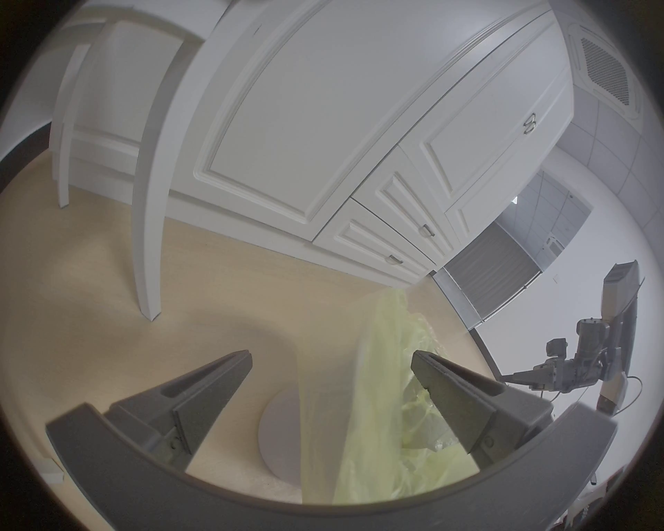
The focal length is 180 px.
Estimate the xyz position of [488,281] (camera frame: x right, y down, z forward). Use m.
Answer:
(4.841, 0.464, 4.373)

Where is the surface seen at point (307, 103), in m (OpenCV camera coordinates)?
(-0.044, -0.308, 0.263)

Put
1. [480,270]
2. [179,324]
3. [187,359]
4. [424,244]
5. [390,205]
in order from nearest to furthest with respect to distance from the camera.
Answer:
[187,359], [179,324], [390,205], [424,244], [480,270]

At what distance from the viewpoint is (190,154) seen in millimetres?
255

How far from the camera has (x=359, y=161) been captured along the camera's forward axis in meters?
0.387

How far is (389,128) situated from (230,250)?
1.603 feet

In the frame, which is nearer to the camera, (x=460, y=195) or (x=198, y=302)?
(x=198, y=302)

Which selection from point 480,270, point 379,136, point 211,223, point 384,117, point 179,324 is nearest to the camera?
point 179,324

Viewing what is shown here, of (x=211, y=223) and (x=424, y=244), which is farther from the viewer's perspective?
(x=424, y=244)

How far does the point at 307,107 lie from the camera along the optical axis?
269 millimetres

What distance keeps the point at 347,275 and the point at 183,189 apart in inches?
24.45

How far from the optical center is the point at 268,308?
38.7 centimetres

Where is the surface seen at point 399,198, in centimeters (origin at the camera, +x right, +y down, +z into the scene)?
(20.7, -20.6, 50.4)

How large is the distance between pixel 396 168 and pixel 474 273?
6.373 metres

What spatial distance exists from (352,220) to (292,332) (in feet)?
1.152

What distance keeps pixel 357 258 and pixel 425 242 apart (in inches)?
12.95

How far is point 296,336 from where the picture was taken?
1.251ft

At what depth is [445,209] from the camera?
61.0 cm

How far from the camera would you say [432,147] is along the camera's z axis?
397 mm

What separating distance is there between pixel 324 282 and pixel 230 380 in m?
0.534

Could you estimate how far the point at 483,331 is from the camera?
1.785 metres

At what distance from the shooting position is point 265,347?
31.6cm
